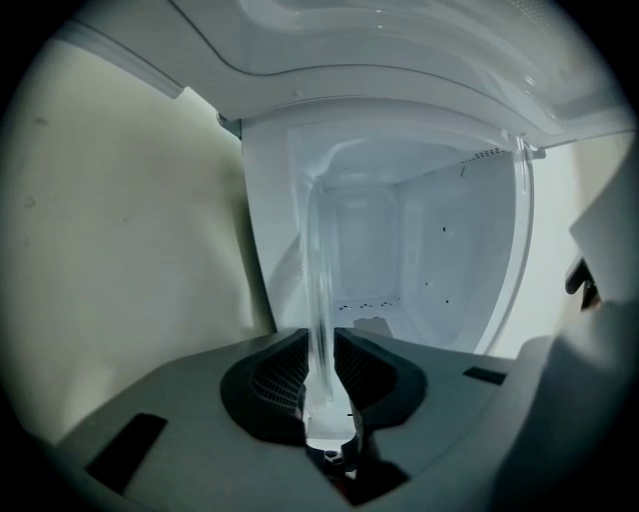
What's the depth of pixel (355, 223) in this frame?
(A) 0.338 metres
(B) 0.179 metres
Answer: A
More than 0.14 metres between the camera and pixel (259, 167)?
(A) Yes
(B) No
Answer: B
Does pixel (411, 201) fall at a range of less than 0.43 metres from the camera?
(A) Yes
(B) No
Answer: A
Looking at this photo, is pixel (259, 204) farther from the camera than pixel (428, 186)?
(A) No
(B) Yes
Answer: A
depth of pixel (406, 194)
(A) 0.280 metres
(B) 0.510 metres
(C) 1.693 metres
(D) 0.929 metres
Answer: A
